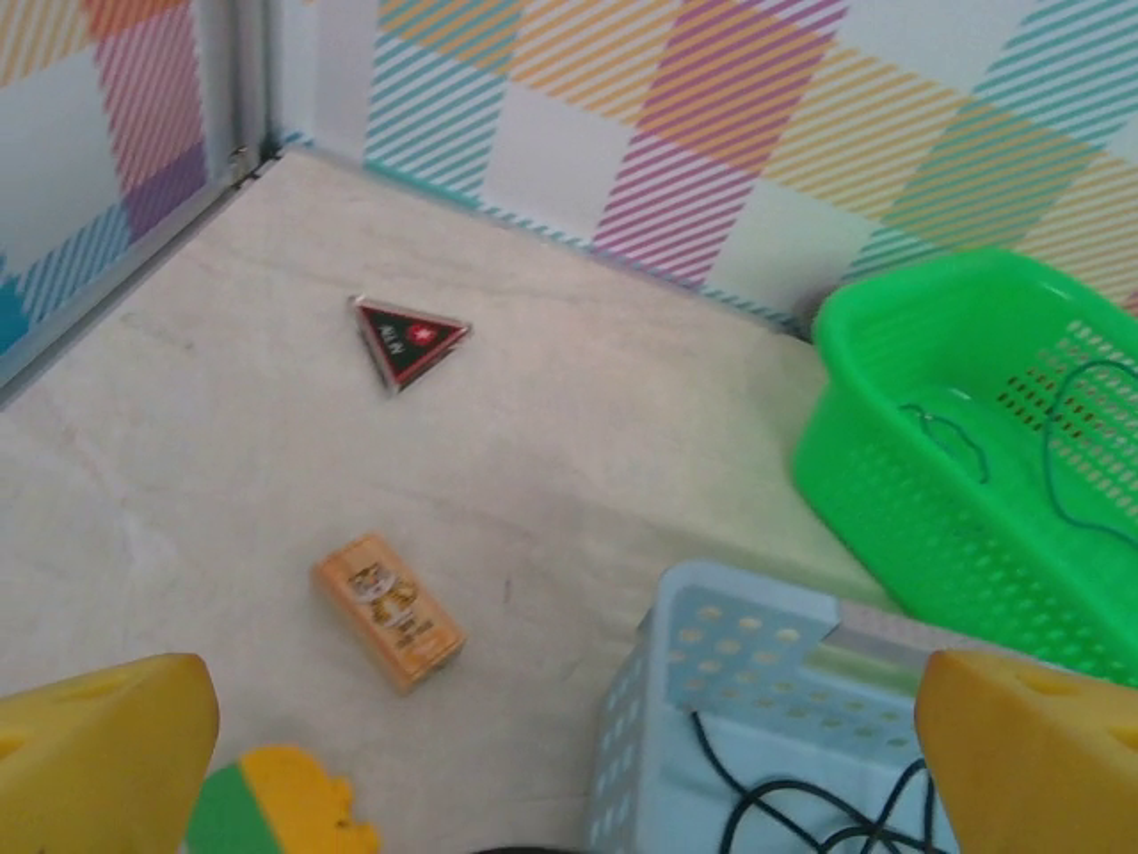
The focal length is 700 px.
[request] If the blue basket at (x=712, y=660) were picked up and set down at the small orange block at (x=388, y=611), which way would it have moved across the image: left or right?
[reply] left
[request] Is the small orange block at (x=388, y=611) less broad than 1.6cm?
[reply] no
